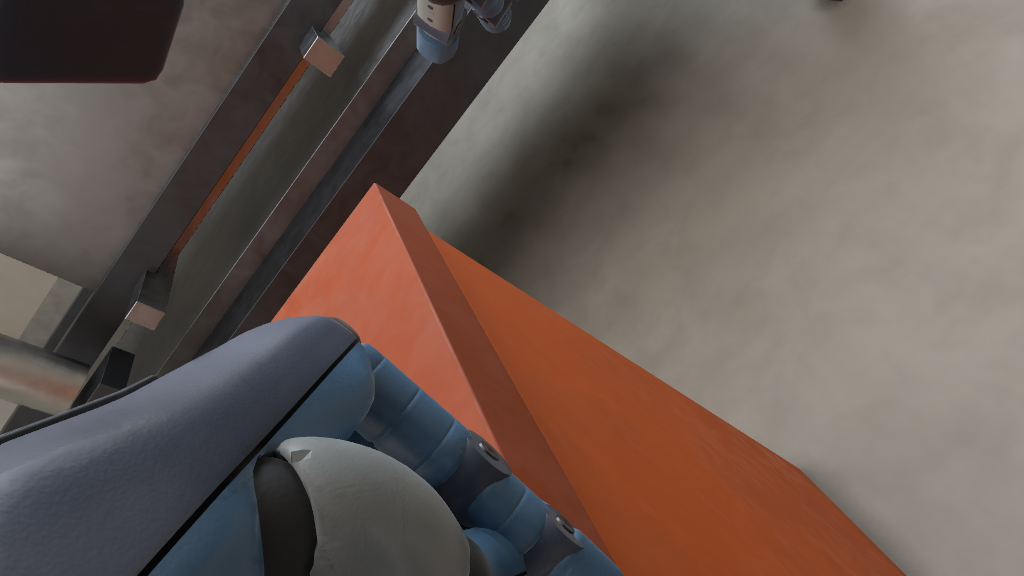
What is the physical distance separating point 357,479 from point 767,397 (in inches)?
48.91

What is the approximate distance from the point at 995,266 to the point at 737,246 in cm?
48.9

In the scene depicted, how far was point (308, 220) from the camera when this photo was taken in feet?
4.539

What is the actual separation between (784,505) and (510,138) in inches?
78.04

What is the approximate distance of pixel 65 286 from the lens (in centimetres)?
235.3

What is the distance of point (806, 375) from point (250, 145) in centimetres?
132.1

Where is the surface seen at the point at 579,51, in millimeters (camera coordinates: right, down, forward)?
(259, -908, 2400)

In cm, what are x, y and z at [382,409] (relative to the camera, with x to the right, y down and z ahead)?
(-2.4, 2.3, 11.8)

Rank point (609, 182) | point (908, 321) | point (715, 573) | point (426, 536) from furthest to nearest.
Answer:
point (609, 182)
point (908, 321)
point (715, 573)
point (426, 536)

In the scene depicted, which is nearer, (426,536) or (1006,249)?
(426,536)

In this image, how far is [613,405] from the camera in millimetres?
558

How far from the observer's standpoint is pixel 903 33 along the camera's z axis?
53.45 inches

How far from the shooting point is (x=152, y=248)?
1396mm

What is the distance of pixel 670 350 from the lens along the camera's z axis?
141.9cm

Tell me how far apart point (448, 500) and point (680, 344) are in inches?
53.02

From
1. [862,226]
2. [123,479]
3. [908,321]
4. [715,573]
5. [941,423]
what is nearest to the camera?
[123,479]

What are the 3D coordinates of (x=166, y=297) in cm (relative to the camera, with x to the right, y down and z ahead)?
(-76.1, 2.1, 137.8)

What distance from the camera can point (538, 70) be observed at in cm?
258.4

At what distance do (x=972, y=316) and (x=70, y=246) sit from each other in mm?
1761

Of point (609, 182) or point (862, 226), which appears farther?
point (609, 182)

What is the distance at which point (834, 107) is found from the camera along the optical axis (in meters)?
1.400

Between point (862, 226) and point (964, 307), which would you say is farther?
point (862, 226)

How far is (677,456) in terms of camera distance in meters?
0.564
